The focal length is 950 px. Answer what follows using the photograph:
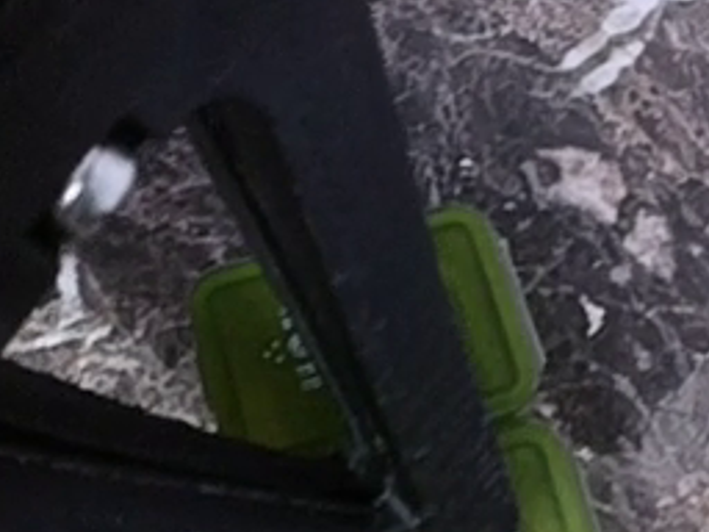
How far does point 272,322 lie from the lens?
4.58 inches

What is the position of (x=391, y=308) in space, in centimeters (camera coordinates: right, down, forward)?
(0.3, 0.3, 7.5)

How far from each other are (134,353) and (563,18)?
0.300ft

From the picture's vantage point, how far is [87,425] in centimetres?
8.4

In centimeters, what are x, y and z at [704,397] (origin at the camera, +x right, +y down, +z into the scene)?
(5.4, 2.0, 13.8)

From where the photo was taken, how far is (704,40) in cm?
15.9

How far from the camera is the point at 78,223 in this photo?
5.5 cm

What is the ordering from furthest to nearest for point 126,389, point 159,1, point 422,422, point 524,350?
point 126,389 > point 524,350 > point 422,422 > point 159,1

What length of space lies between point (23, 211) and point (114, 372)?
0.300ft

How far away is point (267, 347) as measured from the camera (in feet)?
0.378

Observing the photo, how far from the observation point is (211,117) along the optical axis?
6.4 cm

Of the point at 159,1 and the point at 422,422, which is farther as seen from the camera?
the point at 422,422

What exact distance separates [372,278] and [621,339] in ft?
0.261

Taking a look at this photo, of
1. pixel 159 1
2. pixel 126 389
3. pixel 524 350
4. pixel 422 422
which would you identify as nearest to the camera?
pixel 159 1

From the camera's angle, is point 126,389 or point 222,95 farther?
point 126,389

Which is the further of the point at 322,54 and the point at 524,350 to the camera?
the point at 524,350

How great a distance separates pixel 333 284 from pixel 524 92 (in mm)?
95

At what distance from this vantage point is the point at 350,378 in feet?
0.262

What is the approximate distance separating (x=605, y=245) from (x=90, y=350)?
81 millimetres

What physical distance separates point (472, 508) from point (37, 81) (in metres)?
0.062

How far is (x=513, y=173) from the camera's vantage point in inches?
5.91

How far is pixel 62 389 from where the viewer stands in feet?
0.291

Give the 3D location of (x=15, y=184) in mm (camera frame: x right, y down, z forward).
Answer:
(-19, -5, 51)
